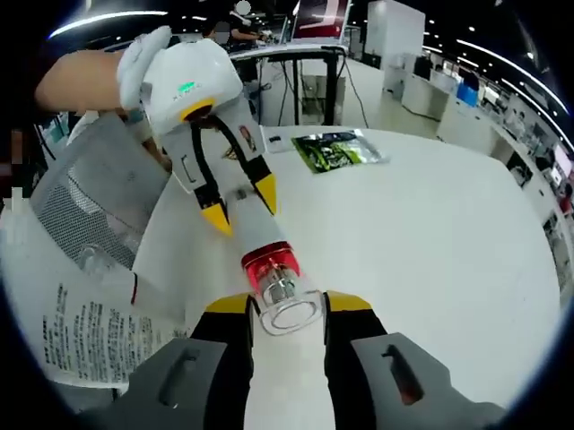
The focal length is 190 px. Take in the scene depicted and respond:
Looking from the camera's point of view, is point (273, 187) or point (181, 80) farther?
point (273, 187)

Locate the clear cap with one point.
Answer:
(287, 303)

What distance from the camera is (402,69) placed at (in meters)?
2.387

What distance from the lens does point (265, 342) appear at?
14.2 centimetres

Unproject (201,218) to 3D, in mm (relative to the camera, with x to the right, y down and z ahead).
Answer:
(-116, 9, 233)

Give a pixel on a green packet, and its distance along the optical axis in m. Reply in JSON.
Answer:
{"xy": [335, 148], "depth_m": 0.327}

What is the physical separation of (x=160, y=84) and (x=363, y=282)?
237 mm

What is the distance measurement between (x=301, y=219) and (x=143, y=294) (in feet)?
0.613

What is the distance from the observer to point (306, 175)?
0.282m

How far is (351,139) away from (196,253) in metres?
0.338

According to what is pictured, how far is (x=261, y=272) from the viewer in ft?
0.362

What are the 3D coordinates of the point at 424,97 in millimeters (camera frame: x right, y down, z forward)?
(2319, -1952, 2165)

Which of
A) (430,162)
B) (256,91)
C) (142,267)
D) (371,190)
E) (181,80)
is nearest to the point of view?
(181,80)

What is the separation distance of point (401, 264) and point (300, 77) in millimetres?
1599

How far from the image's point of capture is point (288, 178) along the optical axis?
10.89 inches

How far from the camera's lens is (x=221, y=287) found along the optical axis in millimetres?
176

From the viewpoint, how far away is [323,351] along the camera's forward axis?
13.5 centimetres

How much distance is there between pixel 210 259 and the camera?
0.196 m

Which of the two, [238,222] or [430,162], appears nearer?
[238,222]
